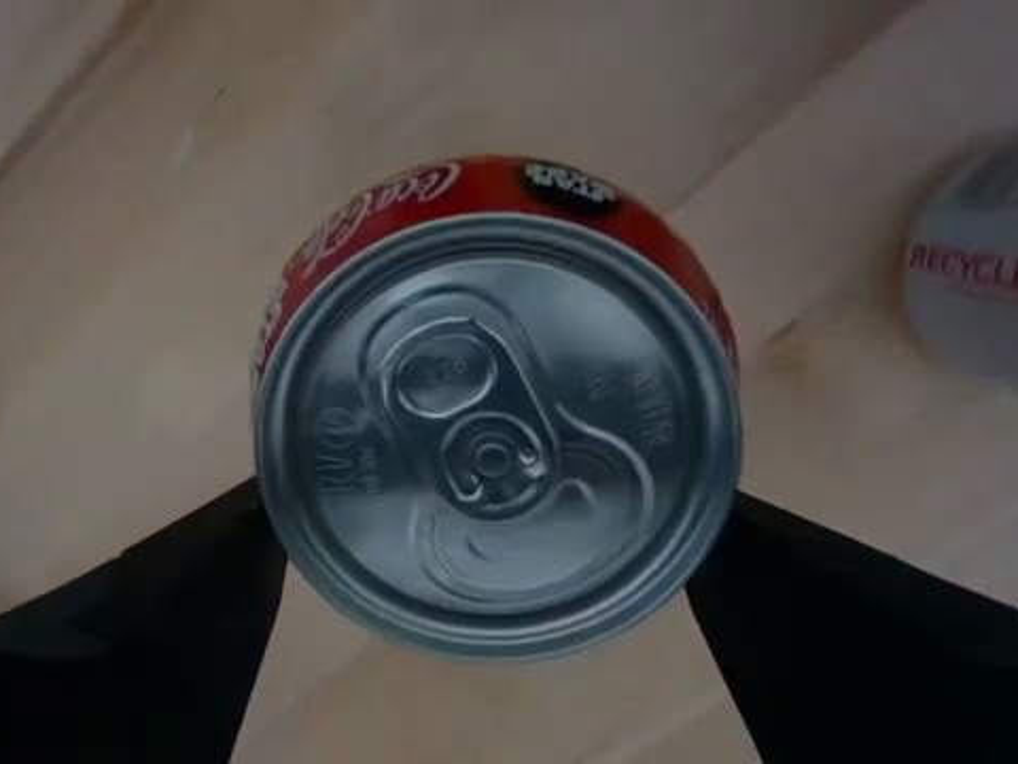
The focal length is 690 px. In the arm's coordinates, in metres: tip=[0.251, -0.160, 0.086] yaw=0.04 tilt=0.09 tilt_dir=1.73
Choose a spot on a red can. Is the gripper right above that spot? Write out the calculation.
Red can: pixel (497, 408)
Spot straight below the gripper: (486, 507)
Gap right in the picture ≈ -0.002 m
Gap up in the picture ≈ 0.025 m
Picture right, in the arm's axes = (cos(yaw), sin(yaw)) = (cos(0.04), sin(0.04)) = (0.999, 0.040)
Picture up, in the arm's axes = (-sin(yaw), cos(yaw)) = (-0.040, 0.999)
Move = gap right × picture right + gap up × picture up = -0.002 × (0.999, 0.040) + 0.025 × (-0.040, 0.999) = (-0.003, 0.025) m
New position = tip + move = (0.251, -0.160) + (-0.003, 0.025) = (0.248, -0.135) m
Length of the move = √((-0.003)² + 0.025²) = 0.025 m
Lined up (within 0.02 m)? 0.025 ≥ 0.02, so no
